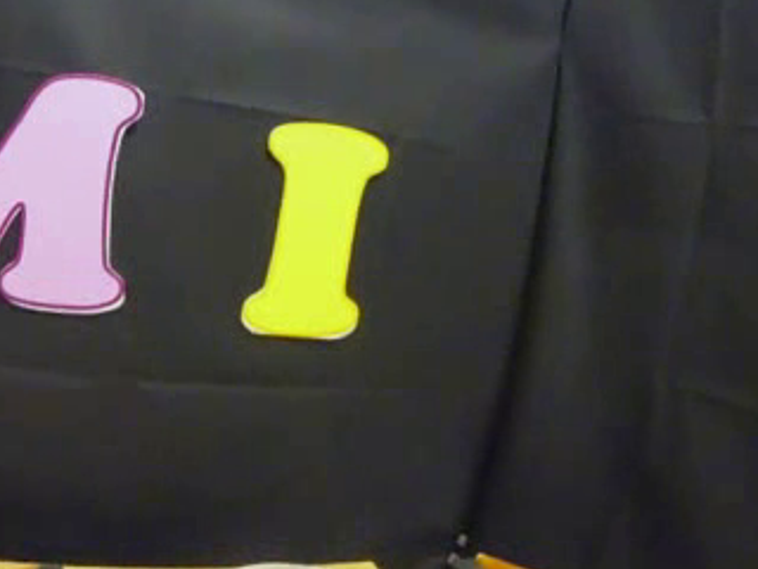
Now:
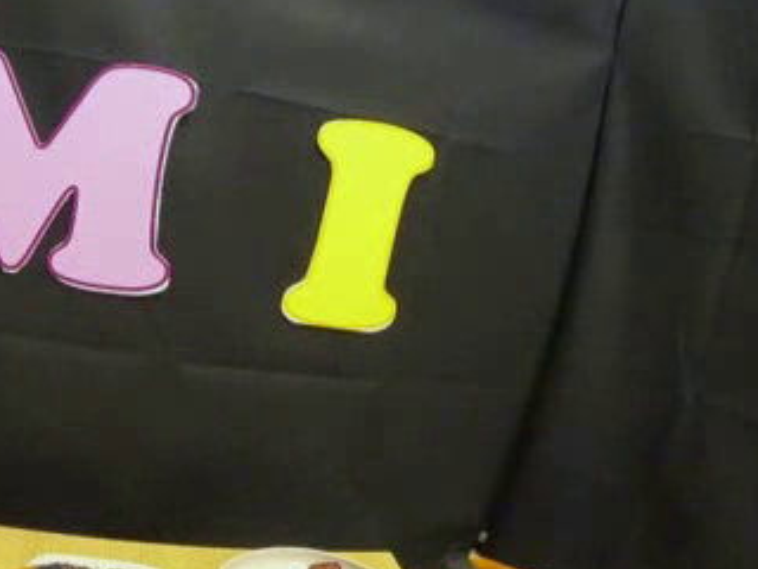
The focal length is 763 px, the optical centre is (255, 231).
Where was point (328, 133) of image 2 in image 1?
[279, 138]
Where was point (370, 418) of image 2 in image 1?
[339, 426]
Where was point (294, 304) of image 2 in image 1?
[255, 314]
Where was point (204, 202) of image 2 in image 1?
[156, 214]
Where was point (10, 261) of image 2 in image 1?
out of view
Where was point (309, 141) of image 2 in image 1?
[260, 146]
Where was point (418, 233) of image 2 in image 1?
[375, 235]
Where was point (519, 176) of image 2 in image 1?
[475, 172]
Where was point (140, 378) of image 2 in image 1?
[101, 398]
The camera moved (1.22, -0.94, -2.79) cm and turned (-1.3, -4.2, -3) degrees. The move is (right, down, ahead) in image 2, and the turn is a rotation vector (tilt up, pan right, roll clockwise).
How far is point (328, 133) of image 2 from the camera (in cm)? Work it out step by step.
Match in image 1: (279, 138)
Lens distortion: too large to triangulate
Estimated depth ≈ 97.6 cm
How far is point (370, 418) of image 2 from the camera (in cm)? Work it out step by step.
Match in image 1: (339, 426)
Lens distortion: too large to triangulate
Estimated depth ≈ 101.3 cm
